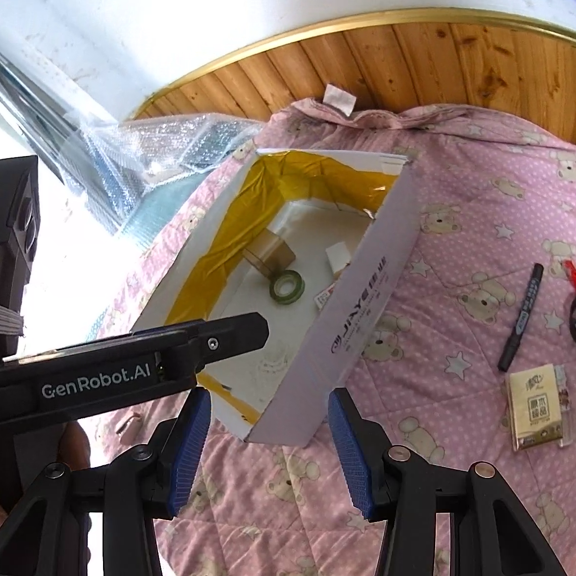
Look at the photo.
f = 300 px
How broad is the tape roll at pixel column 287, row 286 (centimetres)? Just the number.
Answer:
4.8
